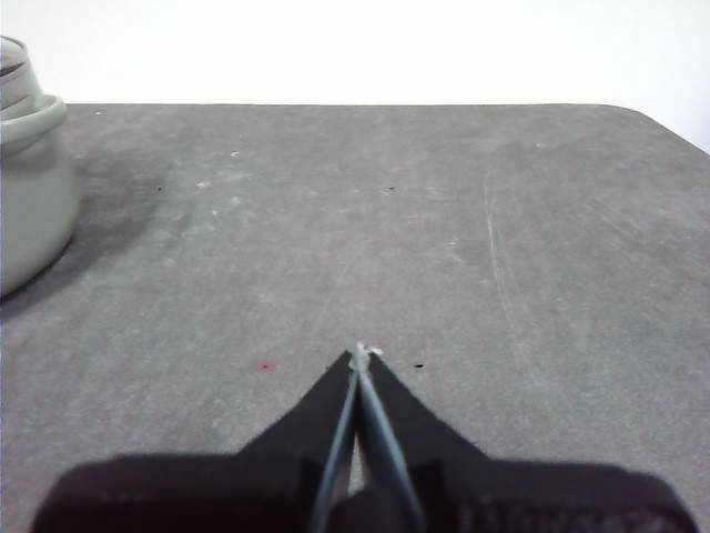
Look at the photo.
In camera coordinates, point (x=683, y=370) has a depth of 29.2 cm.
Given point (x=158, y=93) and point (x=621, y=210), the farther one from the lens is point (x=158, y=93).
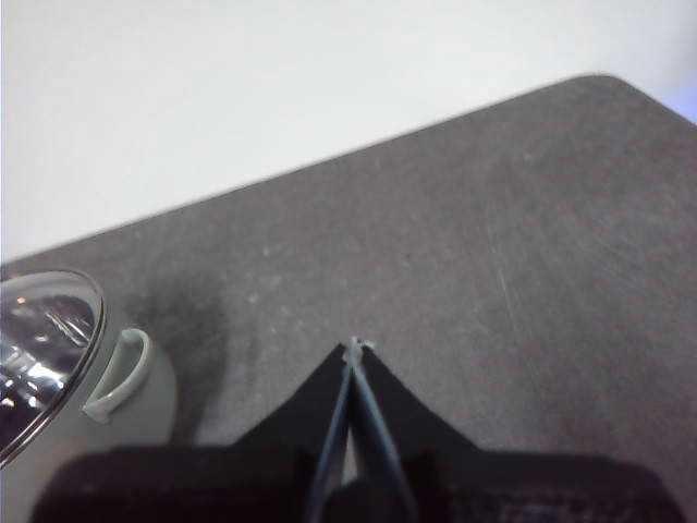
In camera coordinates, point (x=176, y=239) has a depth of 71.9 cm.
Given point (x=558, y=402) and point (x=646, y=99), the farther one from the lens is point (x=646, y=99).
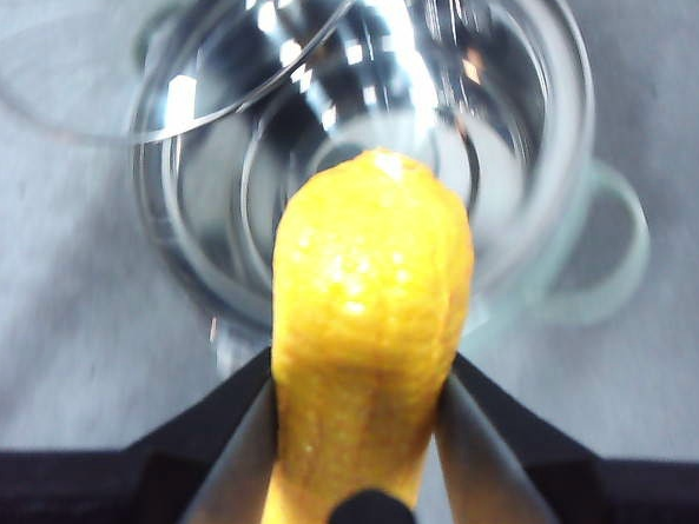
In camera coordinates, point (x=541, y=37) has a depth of 26.3 cm.
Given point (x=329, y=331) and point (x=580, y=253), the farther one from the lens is point (x=580, y=253).
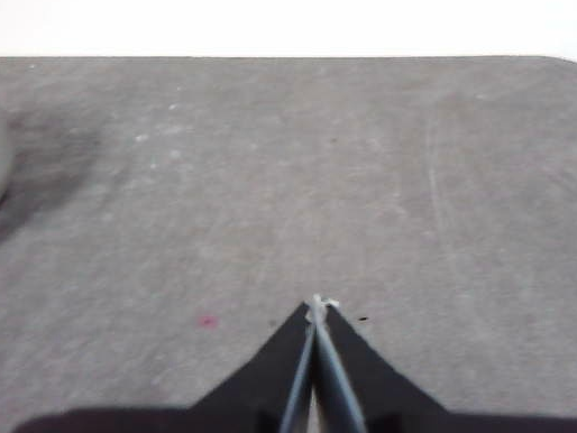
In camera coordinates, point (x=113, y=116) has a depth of 55.0 cm.
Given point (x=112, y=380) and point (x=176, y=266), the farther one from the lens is point (x=176, y=266).
